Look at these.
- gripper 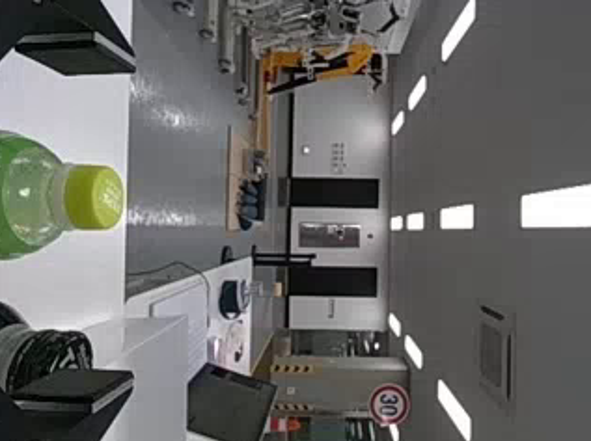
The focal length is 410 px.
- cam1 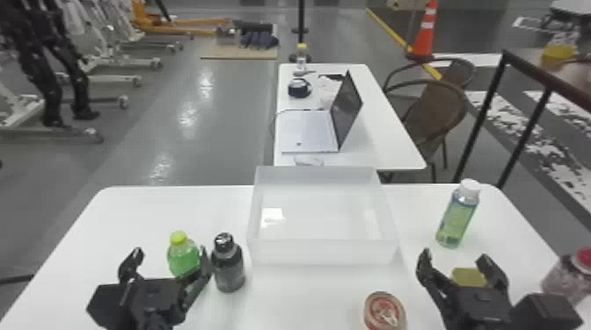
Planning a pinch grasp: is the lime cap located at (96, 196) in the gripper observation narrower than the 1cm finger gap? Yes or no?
No.
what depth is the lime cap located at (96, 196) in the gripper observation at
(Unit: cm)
17cm.
